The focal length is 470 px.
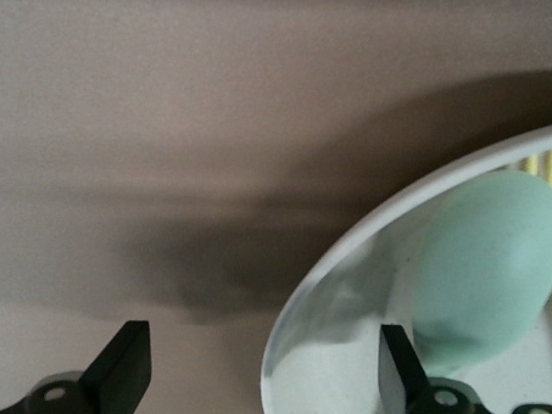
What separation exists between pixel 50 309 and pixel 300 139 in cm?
11.6

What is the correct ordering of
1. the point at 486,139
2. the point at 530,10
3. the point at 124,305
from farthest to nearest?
1. the point at 124,305
2. the point at 486,139
3. the point at 530,10

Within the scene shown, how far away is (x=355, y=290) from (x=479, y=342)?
1.67 inches

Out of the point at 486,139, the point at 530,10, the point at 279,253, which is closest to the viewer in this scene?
the point at 530,10

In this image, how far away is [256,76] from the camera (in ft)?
0.387

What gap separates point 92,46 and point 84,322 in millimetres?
107

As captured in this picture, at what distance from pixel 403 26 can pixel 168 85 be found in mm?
61

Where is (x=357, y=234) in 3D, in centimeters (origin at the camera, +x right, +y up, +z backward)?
(2.1, -0.7, -12.0)

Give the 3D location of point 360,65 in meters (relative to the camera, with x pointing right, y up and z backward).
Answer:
(0.021, 0.035, -0.114)

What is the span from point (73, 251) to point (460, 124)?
0.415 feet

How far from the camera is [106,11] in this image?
0.367ft

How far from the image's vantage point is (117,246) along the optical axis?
15.6 cm

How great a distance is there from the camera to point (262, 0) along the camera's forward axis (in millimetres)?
107

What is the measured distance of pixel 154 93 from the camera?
123 mm

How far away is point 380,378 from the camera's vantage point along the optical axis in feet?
0.498

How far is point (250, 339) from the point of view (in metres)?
0.178

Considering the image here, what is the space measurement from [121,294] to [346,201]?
0.087 meters

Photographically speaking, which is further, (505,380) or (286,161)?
(505,380)

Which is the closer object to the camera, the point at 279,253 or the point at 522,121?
the point at 522,121

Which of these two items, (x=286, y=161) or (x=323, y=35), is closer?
(x=323, y=35)

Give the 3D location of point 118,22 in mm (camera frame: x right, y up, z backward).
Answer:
(-38, 45, -113)

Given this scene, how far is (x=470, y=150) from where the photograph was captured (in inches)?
4.93

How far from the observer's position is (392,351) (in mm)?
137
